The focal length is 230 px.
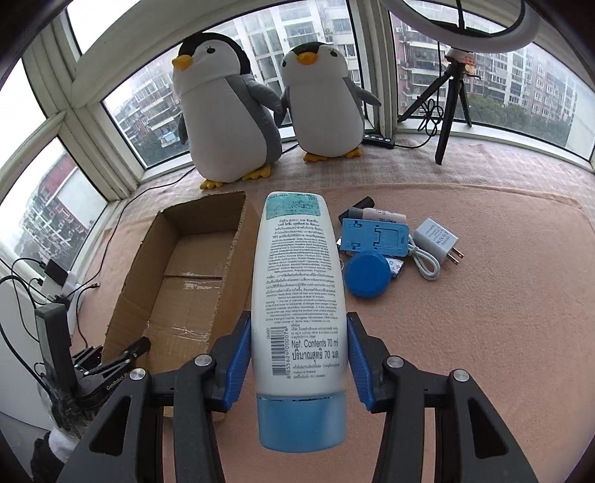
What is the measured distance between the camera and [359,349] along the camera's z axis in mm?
87

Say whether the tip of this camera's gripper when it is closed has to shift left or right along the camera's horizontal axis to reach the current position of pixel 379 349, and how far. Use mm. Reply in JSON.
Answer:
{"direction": "right", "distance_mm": 32}

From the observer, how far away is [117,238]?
0.425 m

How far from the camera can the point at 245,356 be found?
9.2 cm

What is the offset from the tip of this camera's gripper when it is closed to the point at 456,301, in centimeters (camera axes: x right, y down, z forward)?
(16.7, 0.9, 7.1)

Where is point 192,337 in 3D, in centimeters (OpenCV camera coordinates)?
(-12.6, 9.5, 24.0)

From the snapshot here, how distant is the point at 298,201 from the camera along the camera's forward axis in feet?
0.419

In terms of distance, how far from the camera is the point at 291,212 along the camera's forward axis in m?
0.123

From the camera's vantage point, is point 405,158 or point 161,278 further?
point 405,158

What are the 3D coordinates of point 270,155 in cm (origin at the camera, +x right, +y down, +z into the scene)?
(-5.1, -18.3, 37.7)

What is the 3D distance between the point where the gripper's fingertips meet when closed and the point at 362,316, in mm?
112

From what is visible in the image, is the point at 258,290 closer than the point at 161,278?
Yes

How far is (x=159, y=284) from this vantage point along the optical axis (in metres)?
0.298

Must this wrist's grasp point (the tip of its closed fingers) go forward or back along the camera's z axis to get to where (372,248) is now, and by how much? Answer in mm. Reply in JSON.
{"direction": "forward", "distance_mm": 112}

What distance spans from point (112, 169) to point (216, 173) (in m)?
0.410

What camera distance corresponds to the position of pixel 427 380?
0.228ft

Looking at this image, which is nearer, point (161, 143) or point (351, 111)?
point (351, 111)

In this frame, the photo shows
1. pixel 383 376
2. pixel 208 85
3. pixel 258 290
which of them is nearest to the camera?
pixel 383 376

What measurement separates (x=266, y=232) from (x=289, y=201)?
0.023 meters

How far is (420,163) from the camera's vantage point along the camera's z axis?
33.0 centimetres

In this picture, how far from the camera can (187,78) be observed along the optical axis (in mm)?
247

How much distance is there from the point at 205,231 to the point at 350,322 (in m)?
0.290

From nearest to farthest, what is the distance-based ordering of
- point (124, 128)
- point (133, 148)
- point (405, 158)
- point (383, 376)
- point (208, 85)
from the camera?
point (383, 376), point (208, 85), point (405, 158), point (124, 128), point (133, 148)

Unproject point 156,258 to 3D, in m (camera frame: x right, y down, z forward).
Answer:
(-0.213, 0.000, 0.296)

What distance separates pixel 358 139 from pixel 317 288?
338 millimetres

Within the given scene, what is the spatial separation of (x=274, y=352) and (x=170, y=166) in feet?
2.006

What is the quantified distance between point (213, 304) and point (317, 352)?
0.664 ft
